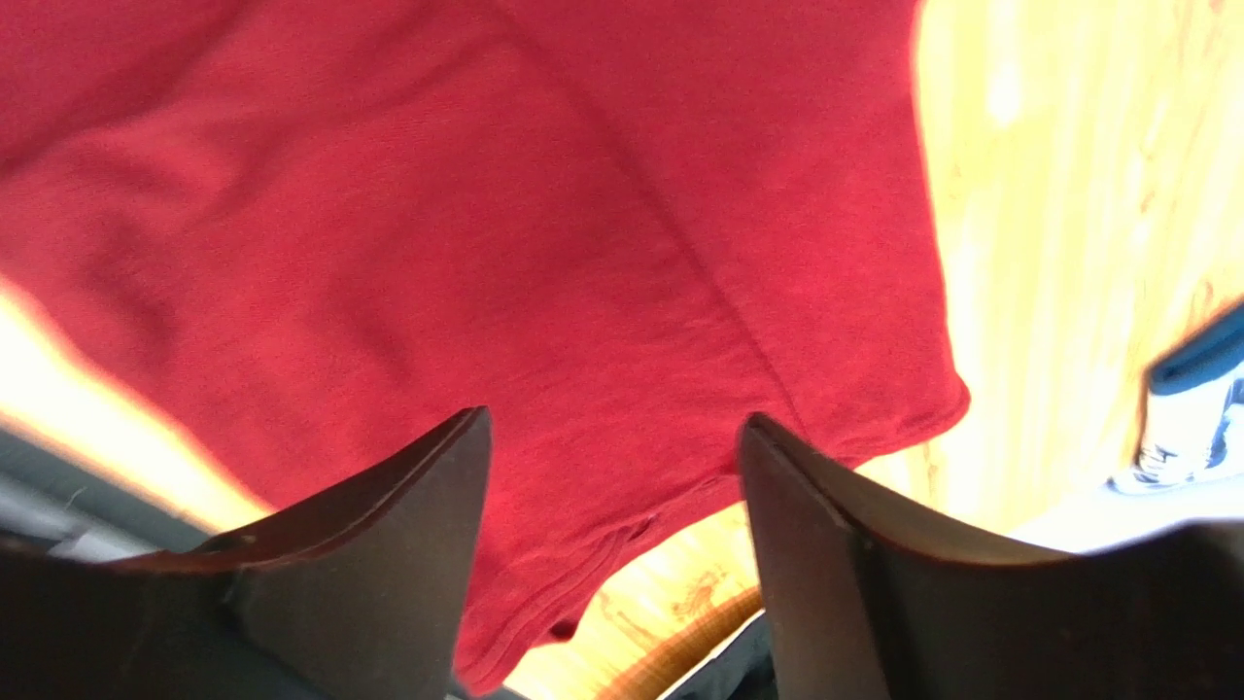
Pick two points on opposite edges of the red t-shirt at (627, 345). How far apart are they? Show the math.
Real size ~ 28.9 cm
Opposite edges: (77, 345), (948, 345)
Size in the image = 948 - 77 = 871 px
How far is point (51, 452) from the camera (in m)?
0.170
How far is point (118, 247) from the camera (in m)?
0.143
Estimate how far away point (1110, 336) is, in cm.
32.2
